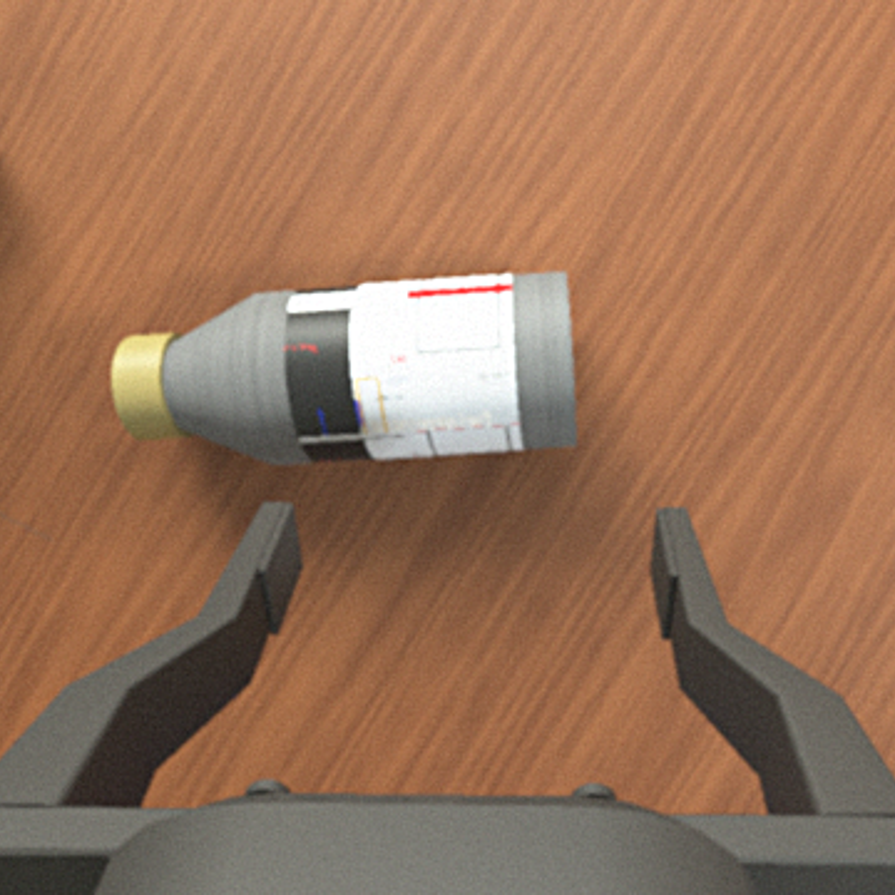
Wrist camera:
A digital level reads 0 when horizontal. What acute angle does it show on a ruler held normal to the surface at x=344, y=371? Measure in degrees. 86
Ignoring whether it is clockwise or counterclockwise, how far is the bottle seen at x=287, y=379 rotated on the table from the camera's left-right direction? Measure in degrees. 4
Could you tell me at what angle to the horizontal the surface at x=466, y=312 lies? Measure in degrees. 30
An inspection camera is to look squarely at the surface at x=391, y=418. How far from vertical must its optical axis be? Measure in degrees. 36
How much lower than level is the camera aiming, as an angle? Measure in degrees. 82
